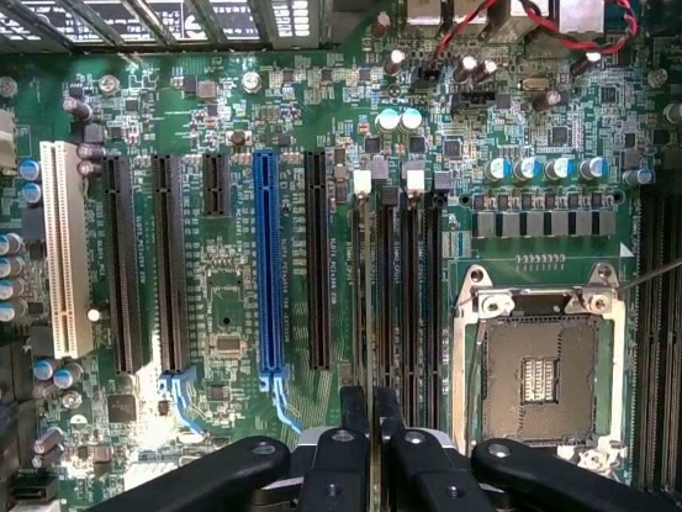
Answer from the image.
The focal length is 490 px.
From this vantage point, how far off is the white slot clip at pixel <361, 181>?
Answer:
19.0 centimetres.
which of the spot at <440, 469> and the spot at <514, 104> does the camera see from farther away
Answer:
The spot at <514, 104>.
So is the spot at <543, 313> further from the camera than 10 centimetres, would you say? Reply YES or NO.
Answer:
YES.
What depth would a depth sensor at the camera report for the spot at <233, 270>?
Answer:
20.6 centimetres.
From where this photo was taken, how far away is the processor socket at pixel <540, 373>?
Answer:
21.4 centimetres.
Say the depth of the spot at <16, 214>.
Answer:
19.9 centimetres.
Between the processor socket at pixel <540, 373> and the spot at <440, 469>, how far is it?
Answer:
13.6 centimetres.
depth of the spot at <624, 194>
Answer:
21.2 centimetres.
